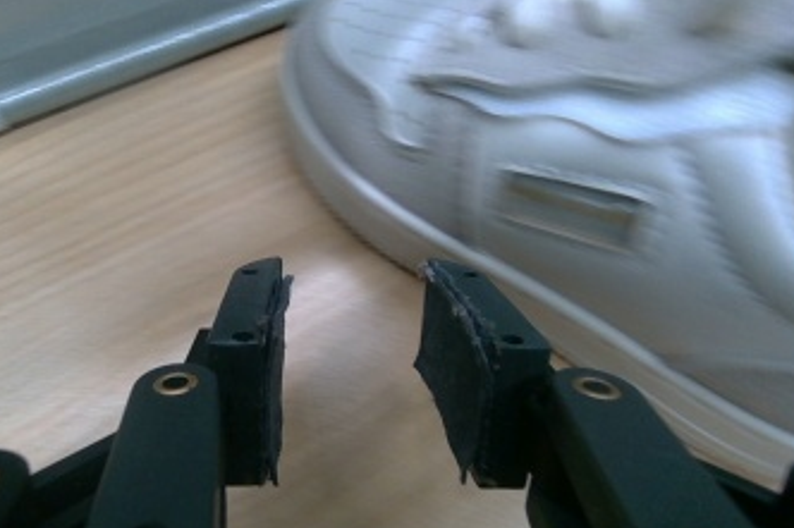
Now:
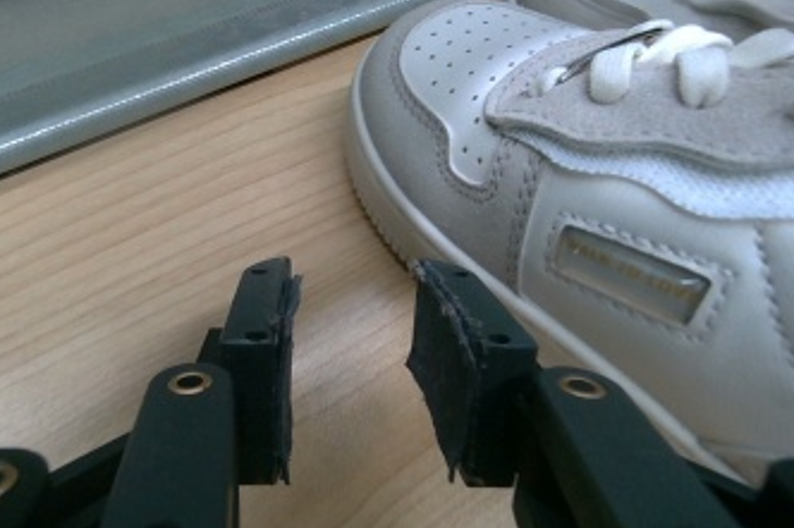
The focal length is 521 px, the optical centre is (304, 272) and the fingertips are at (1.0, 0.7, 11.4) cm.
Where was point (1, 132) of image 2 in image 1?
[63, 67]
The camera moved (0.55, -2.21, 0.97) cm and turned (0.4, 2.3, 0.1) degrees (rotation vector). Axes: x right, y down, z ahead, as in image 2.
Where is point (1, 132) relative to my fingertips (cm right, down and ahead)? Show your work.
In image 1: (63, 67)
Lens distortion: small
With the camera's turn undone = (63, 67) rotated by (-0.4, -2.3, -0.1) degrees = (37, 68)
Shift in y = 68 - 132 = -64 px
Pixels from centre = 68 - 272 = -204 px
Depth = (focal length · move down - pixels from centre · move ahead) / shift = (521 · (-2.21) - (-204) · 0.97) / (-64) = (-1151.41 - (-197.88)) / (-64) = -953.53 / (-64) = 14.9 cm
Right of the camera = (x - centre x) · depth / focal length = (1 - 304) · 14.9 / 521 = -8.7 cm
Down from the camera = (y - centre y) · depth / focal length = (132 - 272) · 14.9 / 521 = -4.0 cm
From the fingertips = (right, down, depth) - fingertips = (-8.7, -4.0, 14.9) - (1.0, 0.7, 11.4) = (-9.7, -4.7, 3.5) cm
Between the fingers? no
